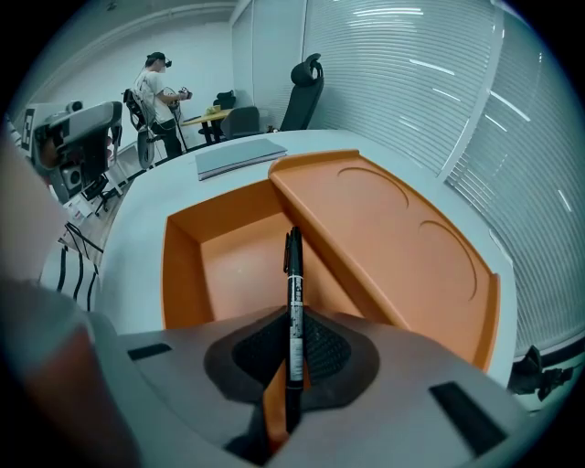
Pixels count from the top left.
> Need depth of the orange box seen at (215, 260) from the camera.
14.2 cm
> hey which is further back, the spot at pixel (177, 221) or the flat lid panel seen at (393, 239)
the spot at pixel (177, 221)
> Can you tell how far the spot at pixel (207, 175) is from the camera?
25.0 cm
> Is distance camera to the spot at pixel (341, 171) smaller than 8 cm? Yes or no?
no
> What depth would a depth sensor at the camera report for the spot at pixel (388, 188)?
13.2 cm
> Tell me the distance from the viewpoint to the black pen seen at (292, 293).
10.1 cm
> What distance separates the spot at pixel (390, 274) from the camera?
7.4 cm
